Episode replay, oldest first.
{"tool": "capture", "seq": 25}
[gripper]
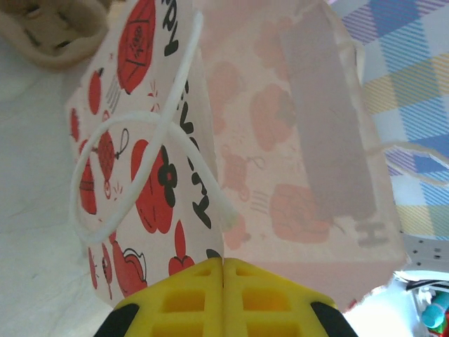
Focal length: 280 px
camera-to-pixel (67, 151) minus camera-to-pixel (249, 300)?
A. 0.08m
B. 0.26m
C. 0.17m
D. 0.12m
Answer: B
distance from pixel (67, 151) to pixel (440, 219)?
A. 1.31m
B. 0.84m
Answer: B
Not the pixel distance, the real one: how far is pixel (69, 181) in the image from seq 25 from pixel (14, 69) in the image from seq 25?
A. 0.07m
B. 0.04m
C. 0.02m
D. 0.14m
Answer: D
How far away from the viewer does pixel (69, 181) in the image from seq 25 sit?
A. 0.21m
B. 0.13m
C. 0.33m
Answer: C
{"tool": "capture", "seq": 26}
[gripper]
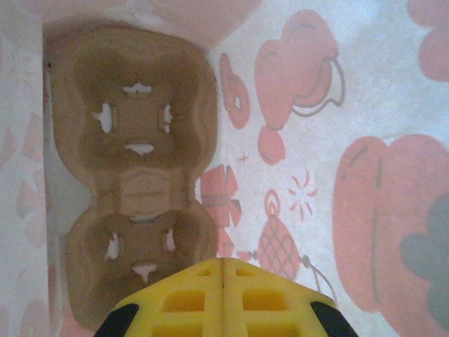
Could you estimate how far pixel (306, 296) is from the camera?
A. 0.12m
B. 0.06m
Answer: B
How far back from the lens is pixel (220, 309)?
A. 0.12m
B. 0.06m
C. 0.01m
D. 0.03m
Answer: B
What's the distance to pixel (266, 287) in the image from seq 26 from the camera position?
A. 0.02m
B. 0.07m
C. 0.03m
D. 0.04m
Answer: B
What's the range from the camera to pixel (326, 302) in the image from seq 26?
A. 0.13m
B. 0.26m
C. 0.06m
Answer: C
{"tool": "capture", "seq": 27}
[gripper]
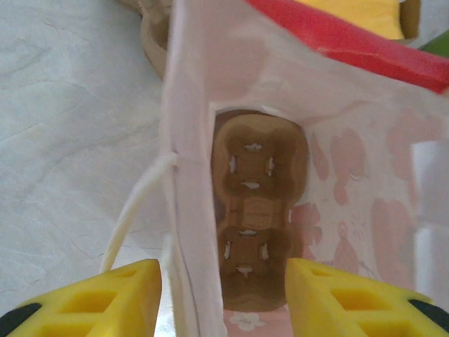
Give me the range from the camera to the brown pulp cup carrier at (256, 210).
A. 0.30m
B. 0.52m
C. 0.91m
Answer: A
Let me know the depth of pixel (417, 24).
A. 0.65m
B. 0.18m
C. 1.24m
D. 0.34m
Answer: D
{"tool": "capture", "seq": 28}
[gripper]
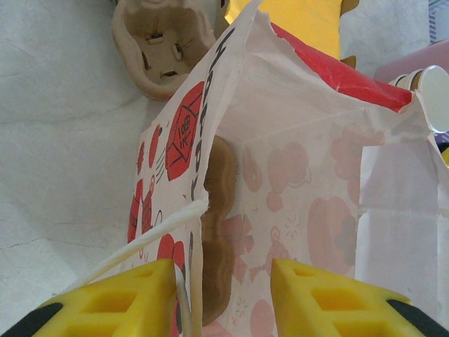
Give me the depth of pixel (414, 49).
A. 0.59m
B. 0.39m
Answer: A
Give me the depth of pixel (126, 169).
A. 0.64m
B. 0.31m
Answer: B
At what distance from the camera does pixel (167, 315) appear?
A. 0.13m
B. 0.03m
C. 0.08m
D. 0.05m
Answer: C
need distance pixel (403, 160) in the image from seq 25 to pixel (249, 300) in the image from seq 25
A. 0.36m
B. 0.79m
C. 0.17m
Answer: B
